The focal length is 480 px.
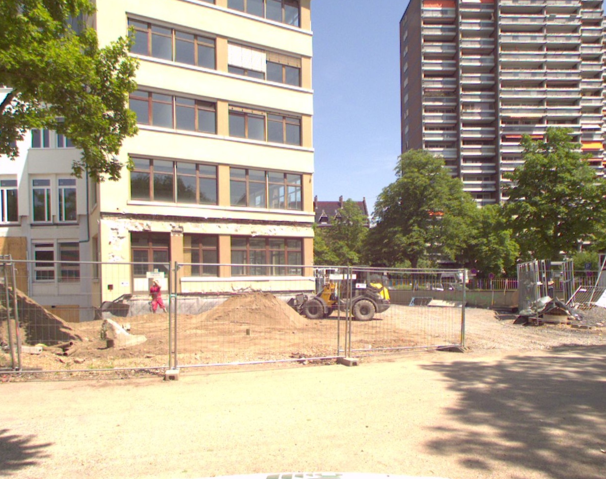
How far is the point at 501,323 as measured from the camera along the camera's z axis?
61.3 ft

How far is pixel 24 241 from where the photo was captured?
30.8 m

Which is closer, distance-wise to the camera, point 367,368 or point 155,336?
point 367,368

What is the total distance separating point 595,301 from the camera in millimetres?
22138

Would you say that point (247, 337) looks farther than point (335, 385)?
Yes

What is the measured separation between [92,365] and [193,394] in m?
3.47

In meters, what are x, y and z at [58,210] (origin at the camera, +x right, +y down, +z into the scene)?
(-15.88, -1.81, 31.15)

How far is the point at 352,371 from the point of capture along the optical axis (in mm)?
8680

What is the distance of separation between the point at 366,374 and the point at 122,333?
731cm

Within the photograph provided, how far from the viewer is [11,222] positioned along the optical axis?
31.0 m

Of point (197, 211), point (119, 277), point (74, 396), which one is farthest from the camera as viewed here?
point (197, 211)

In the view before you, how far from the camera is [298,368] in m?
9.09

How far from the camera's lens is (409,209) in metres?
40.1

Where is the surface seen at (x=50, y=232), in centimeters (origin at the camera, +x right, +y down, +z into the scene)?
(-1634, -36, 3092)

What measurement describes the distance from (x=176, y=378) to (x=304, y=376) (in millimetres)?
2230

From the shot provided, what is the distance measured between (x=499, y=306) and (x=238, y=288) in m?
14.9

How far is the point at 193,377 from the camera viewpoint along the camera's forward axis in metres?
8.13

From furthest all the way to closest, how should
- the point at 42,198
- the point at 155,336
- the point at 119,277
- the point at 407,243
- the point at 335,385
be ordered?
the point at 407,243
the point at 42,198
the point at 119,277
the point at 155,336
the point at 335,385

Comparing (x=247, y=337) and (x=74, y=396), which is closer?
(x=74, y=396)

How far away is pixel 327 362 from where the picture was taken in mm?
9591

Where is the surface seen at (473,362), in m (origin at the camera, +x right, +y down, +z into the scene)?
(3.51, 2.50, 9.62)

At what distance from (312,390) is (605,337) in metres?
10.8

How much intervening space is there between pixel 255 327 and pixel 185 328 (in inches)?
103
